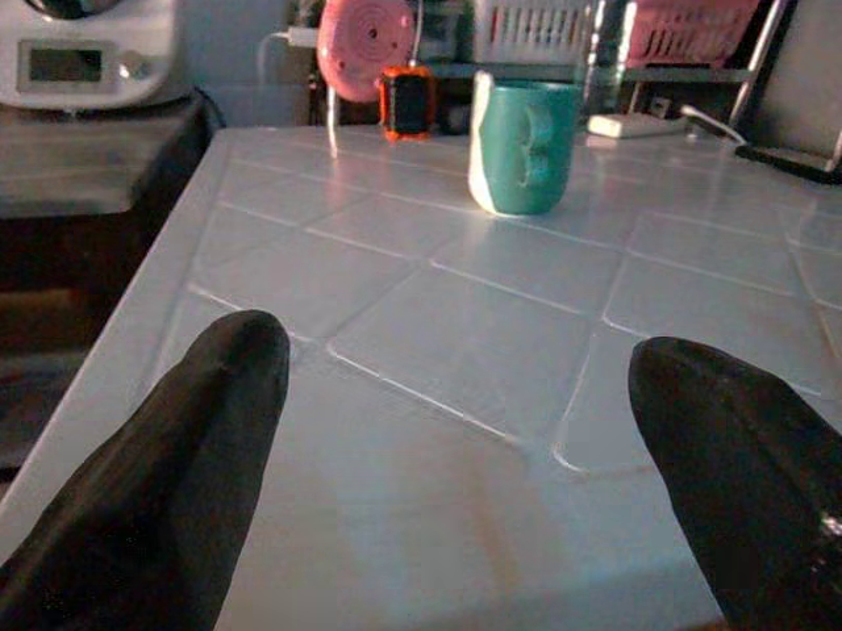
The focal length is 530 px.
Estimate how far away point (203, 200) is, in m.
0.431
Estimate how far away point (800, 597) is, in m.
0.060
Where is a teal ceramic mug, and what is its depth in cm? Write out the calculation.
Location: (521, 118)
Edge pixels: (472, 139), (571, 155)
Apparent size = √((571 - 472)² + (155 - 139)²) = 100 px
Physical size ≈ 7.3 cm
Distance from the camera = focal length × physical size / apparent size = 530 × 7.3 / 100 = 38.7 cm
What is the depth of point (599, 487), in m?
0.168
